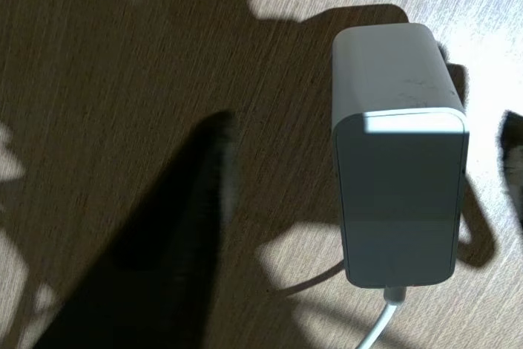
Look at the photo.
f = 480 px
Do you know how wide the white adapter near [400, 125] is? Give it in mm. 27 millimetres
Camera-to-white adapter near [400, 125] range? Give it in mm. 94 millimetres
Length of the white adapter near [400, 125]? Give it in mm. 64 millimetres
